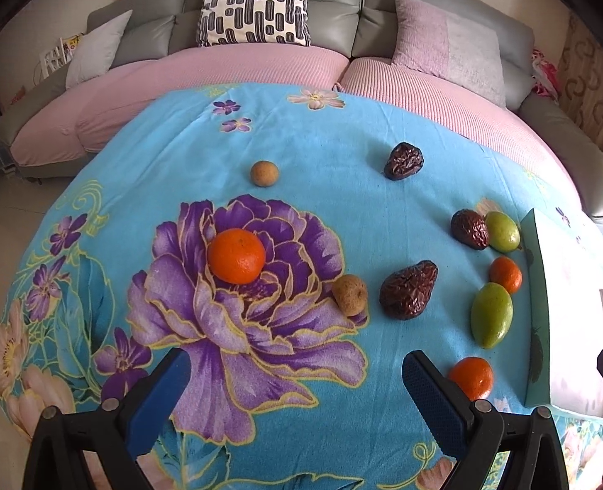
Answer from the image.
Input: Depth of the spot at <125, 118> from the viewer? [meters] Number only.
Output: 0.477
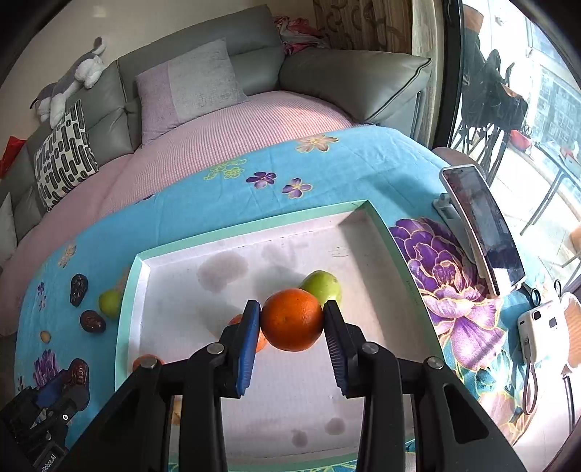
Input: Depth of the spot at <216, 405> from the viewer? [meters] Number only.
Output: 0.052
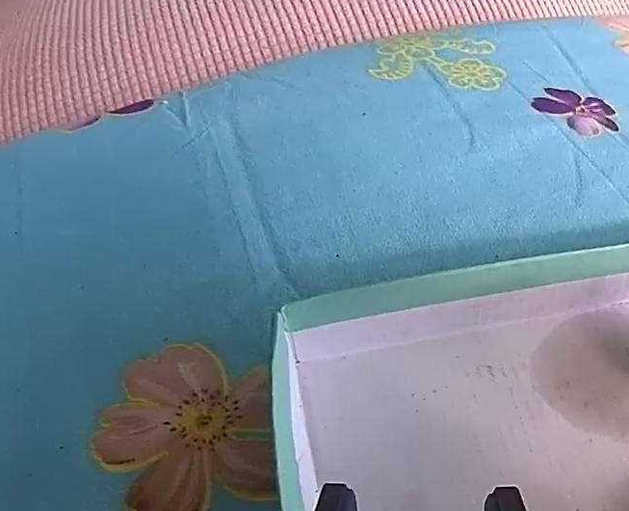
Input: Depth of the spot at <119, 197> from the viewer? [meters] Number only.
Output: 0.276
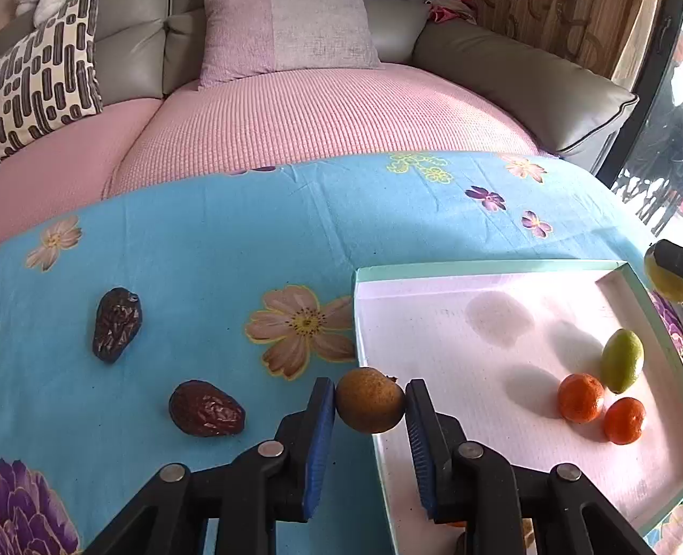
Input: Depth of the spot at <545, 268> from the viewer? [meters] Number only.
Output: 0.238
